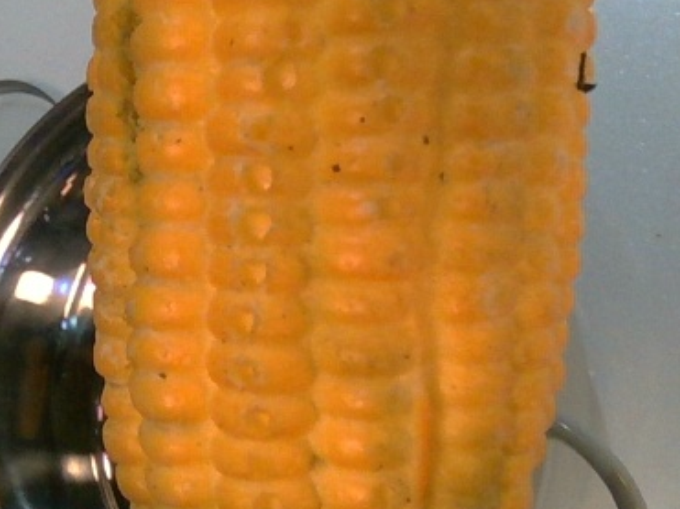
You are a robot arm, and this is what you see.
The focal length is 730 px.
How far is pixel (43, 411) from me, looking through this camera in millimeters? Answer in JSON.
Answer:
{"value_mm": 311}
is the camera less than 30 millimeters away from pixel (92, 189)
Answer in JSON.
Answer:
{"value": false}
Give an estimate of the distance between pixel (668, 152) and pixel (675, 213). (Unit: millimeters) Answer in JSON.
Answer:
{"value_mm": 25}
